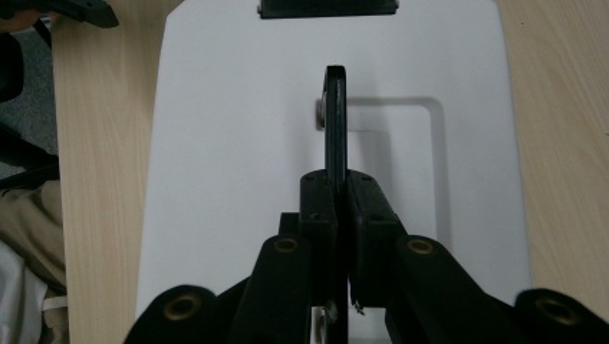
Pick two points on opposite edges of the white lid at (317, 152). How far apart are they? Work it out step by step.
True size ~ 16.2 cm
Edges: (149, 159), (515, 145)
Size in the image = sqrt((515 - 149)**2 + (159 - 145)**2) = 366 px
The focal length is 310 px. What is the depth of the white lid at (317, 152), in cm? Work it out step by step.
Distance = focal length * true size / size in the image = 310 * 16.2 / 366 = 13.7 cm
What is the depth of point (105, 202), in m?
0.30
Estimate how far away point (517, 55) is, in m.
0.30
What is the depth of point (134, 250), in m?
0.29
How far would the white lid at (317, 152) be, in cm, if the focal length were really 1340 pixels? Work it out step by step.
Distance = focal length * true size / size in the image = 1340 * 16.2 / 366 = 59.3 cm
